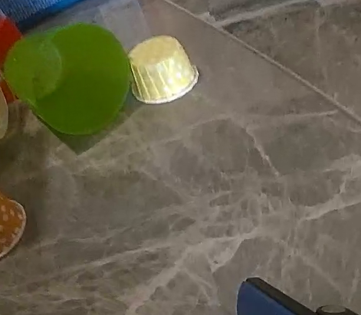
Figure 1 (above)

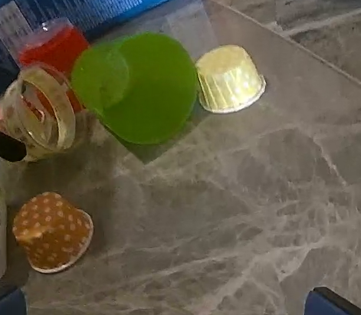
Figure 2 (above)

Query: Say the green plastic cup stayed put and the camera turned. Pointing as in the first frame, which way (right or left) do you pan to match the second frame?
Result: left
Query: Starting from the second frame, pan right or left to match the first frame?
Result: right
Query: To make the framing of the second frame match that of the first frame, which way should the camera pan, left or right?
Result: right
